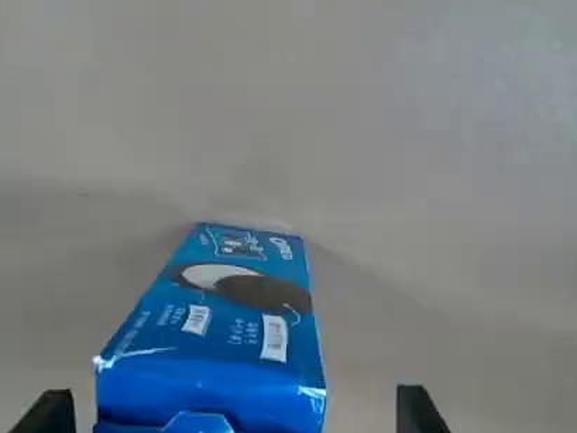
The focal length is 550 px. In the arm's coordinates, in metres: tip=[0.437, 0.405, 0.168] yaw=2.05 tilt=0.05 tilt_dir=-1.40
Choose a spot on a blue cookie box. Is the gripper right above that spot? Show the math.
Blue cookie box: pixel (219, 353)
Going straight down, the gripper lands at: (241, 391)
Error right in the picture ≈ -0.005 m
Error up in the picture ≈ 0.014 m
Picture right, in the arm's axes = (cos(yaw), sin(yaw)) = (cos(2.05), sin(2.05)) = (-0.461, 0.887)
Picture up, in the arm's axes = (-sin(yaw), cos(yaw)) = (-0.887, -0.461)
Move = error right * picture right + error up * picture up = -0.005 * (-0.461, 0.887) + 0.014 * (-0.887, -0.461) = (-0.010, -0.011) m
New position = tip + move = (0.437, 0.405) + (-0.010, -0.011) = (0.427, 0.394) m
Length of the move = sqrt((-0.010)^2 + (-0.011)^2) = 0.015 m
Lined up (within 0.02 m)? 0.015 < 0.02, so yes
